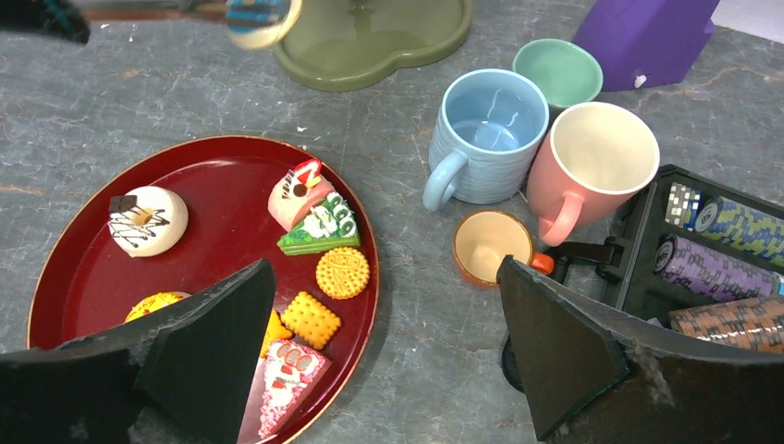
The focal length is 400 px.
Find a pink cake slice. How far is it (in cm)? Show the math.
Position in the image: (295, 198)
Edges: (281, 178), (309, 208)
Size in the image = √((309 − 281)² + (208 − 178)²) = 41 px
True size ≈ 3.5 cm
Distance = focal length × true size / size in the image = 400 × 3.5 / 41 = 34.1 cm
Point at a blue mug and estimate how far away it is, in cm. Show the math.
Position in the image: (494, 113)
Edges: (471, 203), (505, 70)
Size in the image = √((505 − 471)² + (203 − 70)²) = 137 px
True size ≈ 12.3 cm
Distance = focal length × true size / size in the image = 400 × 12.3 / 137 = 35.9 cm
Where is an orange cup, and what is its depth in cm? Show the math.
Position in the image: (491, 235)
Edges: (453, 256), (531, 238)
Size in the image = √((531 − 453)² + (256 − 238)²) = 80 px
True size ≈ 6.5 cm
Distance = focal length × true size / size in the image = 400 × 6.5 / 80 = 32.5 cm
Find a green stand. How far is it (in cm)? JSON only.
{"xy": [355, 39], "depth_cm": 47.3}
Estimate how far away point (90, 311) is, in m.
0.36
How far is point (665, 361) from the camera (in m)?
0.06
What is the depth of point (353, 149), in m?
0.43
